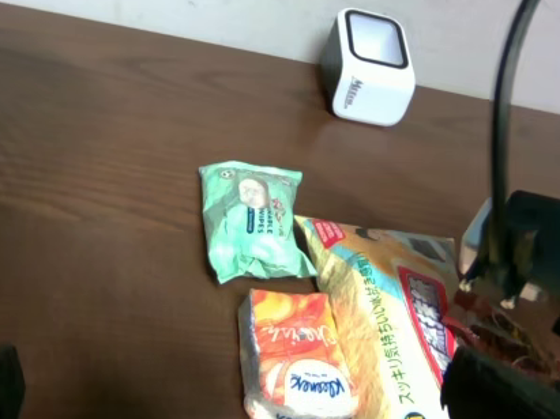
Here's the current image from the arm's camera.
Straight-line range from the fingertips to the packet near (292,361): 15.0 cm.
For the fingers to line up with the green pack near (250,192), the hand should shift 1.4 cm to the right.
